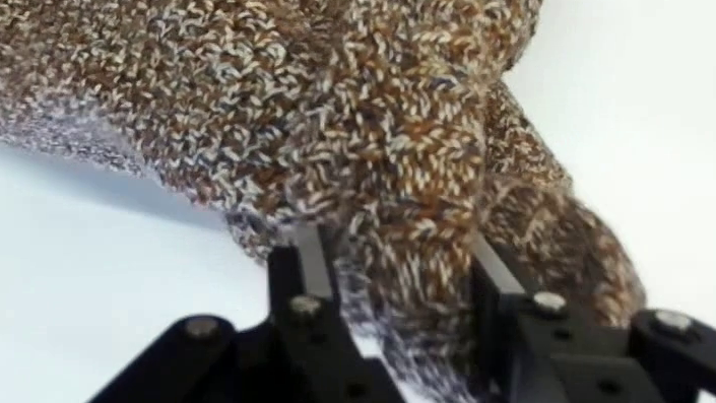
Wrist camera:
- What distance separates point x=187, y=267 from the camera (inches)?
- 23.9 in
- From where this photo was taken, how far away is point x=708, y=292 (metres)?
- 0.484 m
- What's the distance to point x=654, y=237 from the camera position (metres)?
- 0.472 m
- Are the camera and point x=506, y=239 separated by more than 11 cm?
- Yes
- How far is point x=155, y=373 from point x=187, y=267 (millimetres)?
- 513 mm
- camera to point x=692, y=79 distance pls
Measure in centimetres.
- 43.2 cm
